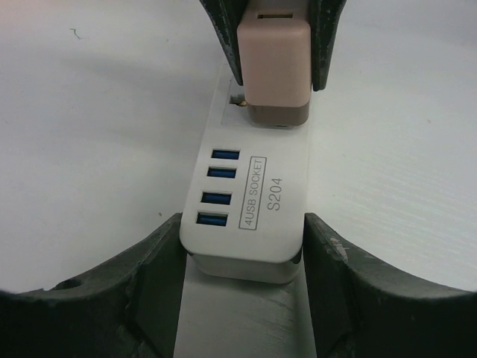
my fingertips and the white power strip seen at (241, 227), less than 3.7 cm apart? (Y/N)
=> Y.
